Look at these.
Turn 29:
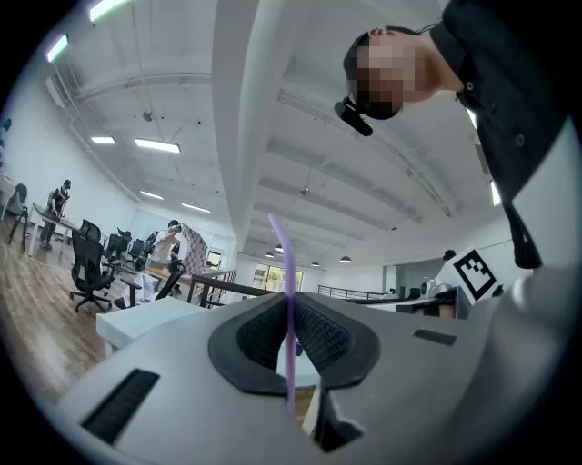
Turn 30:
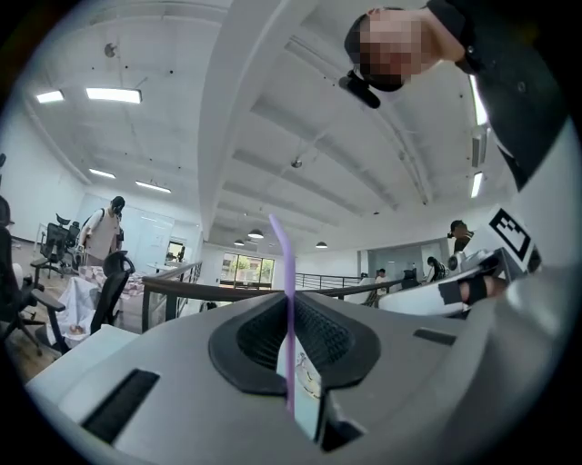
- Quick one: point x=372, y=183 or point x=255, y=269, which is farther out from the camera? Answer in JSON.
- {"answer": "point x=255, y=269"}
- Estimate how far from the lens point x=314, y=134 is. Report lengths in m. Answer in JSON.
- {"answer_m": 2.42}
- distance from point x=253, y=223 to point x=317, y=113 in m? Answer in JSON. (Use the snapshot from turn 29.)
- {"answer_m": 5.96}
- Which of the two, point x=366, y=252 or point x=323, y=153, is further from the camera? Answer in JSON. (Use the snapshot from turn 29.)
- {"answer": "point x=366, y=252"}
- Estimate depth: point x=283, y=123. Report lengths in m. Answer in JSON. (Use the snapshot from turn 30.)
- {"answer_m": 2.11}
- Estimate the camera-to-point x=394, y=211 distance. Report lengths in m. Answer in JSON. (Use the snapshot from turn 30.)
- {"answer_m": 4.82}
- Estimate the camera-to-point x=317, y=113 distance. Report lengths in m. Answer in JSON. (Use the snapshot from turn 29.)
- {"answer_m": 1.68}
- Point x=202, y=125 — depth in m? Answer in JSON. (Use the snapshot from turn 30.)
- {"answer_m": 0.84}
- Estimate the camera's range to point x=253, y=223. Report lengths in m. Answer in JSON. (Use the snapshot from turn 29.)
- {"answer_m": 6.96}
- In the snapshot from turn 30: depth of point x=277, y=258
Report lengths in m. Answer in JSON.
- {"answer_m": 7.15}
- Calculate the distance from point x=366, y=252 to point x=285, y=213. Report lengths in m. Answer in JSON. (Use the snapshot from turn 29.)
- {"answer_m": 4.30}
